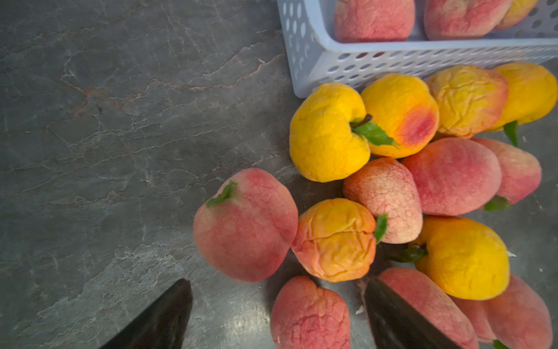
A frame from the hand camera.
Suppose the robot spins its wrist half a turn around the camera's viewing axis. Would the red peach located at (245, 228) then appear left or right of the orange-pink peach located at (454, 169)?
Right.
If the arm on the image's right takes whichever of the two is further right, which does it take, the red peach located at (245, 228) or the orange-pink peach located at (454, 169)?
The orange-pink peach.
